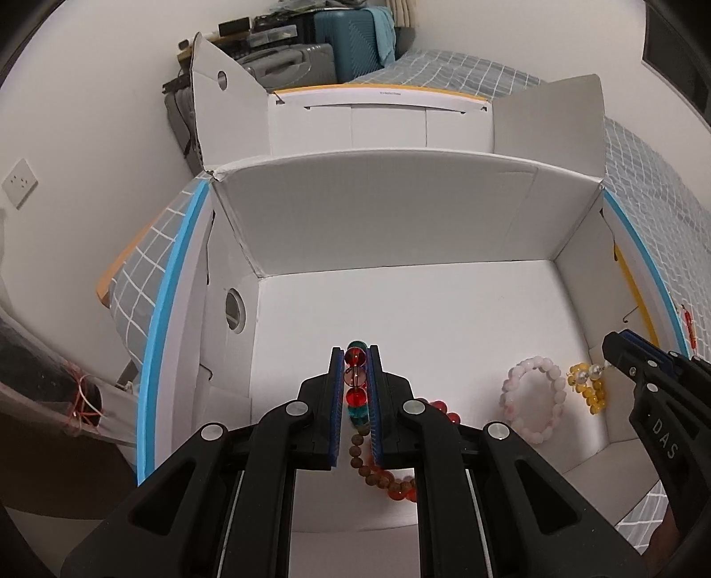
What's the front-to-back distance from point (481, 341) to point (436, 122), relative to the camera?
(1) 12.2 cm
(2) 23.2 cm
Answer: 1
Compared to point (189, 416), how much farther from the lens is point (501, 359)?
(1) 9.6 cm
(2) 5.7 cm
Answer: 1
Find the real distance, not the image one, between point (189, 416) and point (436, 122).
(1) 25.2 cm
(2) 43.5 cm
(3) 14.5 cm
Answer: 2
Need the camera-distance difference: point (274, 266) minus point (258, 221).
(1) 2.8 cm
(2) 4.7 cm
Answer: 2
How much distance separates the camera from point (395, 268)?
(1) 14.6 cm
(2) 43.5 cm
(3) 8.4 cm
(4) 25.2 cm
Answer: 4
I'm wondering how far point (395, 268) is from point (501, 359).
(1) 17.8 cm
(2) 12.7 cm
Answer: 2
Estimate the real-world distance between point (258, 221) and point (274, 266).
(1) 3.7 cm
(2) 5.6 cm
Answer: 2
